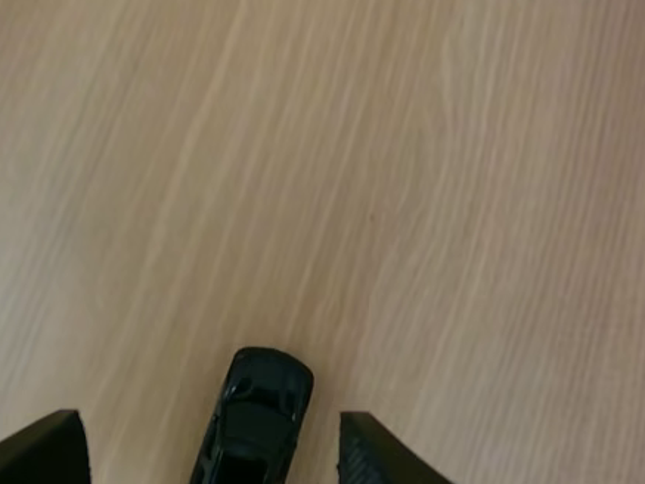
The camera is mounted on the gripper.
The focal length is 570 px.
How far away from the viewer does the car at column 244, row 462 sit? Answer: The camera is 0.161m from the car at column 244, row 462.
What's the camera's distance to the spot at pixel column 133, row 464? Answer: Roughly 0.177m from the viewpoint.
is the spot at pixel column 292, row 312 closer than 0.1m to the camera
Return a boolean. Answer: False
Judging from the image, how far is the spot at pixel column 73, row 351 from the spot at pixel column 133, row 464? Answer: I'd say 0.042m.
